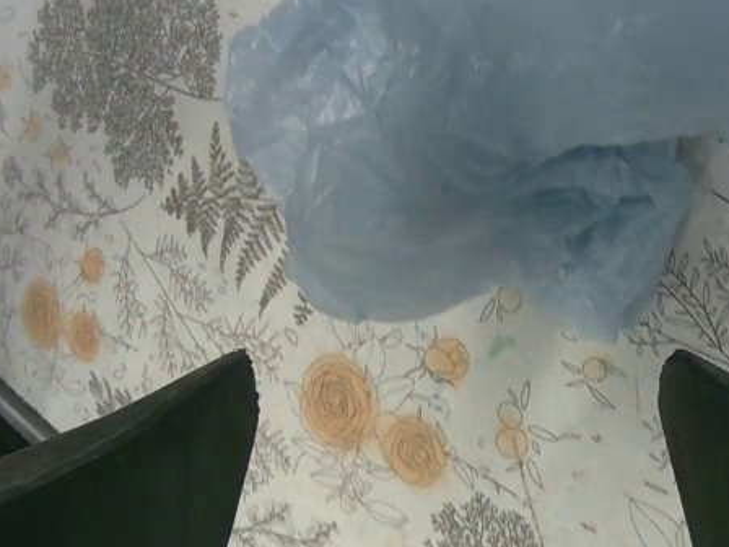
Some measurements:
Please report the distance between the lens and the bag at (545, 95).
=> Roughly 134 millimetres.
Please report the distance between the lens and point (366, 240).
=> Roughly 156 millimetres.
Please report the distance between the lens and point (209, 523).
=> Roughly 126 millimetres.
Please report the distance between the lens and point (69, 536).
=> Roughly 84 millimetres.
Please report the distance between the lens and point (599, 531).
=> Roughly 228 millimetres.
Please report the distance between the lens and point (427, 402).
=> Roughly 269 millimetres.
